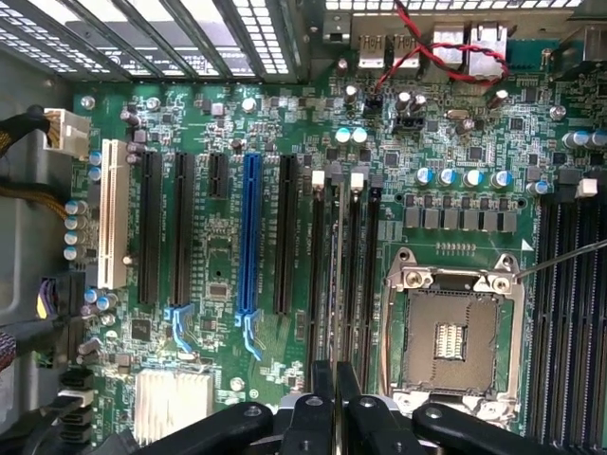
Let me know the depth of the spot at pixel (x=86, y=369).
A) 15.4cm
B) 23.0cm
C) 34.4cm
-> B)
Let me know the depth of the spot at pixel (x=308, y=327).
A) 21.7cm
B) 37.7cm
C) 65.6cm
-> A)
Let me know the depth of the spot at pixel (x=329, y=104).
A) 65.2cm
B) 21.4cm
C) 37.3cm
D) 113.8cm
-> B)
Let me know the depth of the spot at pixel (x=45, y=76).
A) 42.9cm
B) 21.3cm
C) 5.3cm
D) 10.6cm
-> B)
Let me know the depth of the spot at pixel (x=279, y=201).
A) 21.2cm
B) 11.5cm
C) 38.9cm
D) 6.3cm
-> A)
